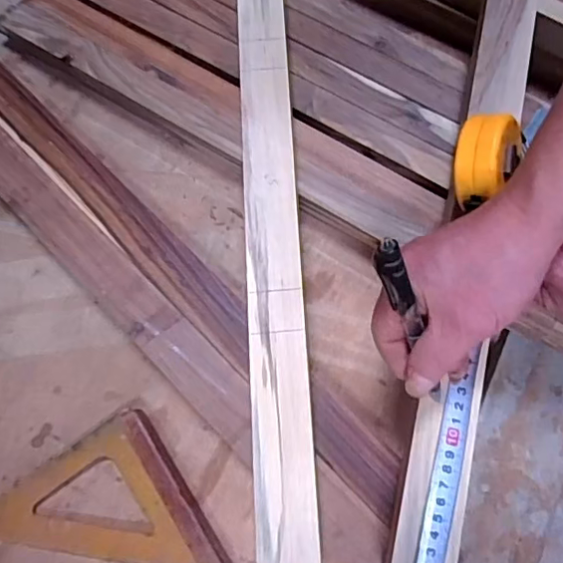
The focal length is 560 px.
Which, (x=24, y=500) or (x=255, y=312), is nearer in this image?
(x=255, y=312)

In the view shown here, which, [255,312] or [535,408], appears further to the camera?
[535,408]

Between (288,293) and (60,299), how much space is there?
0.215 meters

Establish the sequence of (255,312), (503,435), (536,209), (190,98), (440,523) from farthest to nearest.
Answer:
(190,98) → (503,435) → (255,312) → (440,523) → (536,209)

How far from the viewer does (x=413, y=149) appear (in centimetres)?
47.1

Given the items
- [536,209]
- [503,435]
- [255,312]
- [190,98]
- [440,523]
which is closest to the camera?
[536,209]

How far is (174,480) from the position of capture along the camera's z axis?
44.1 centimetres

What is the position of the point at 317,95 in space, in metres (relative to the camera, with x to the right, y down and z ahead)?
(0.033, -0.170, 0.490)

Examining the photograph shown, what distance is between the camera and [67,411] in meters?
0.481

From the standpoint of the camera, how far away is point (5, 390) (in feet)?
1.607

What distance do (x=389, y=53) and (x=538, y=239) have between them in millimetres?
294

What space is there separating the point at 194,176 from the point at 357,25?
213 mm

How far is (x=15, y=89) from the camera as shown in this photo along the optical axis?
20.67 inches

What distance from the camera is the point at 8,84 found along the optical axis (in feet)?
1.728

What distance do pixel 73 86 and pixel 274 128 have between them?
24.4 cm

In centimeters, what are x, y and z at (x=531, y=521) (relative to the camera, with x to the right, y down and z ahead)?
(19.5, 18.5, 43.6)

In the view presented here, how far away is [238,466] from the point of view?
1.492 feet

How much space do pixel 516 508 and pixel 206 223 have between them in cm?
34.9

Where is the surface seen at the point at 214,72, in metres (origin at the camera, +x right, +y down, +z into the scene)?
(-0.061, -0.194, 0.505)

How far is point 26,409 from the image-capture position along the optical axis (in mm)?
485

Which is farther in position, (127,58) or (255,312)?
(127,58)

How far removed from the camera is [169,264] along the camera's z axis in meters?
0.471

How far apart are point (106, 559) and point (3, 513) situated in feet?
0.283
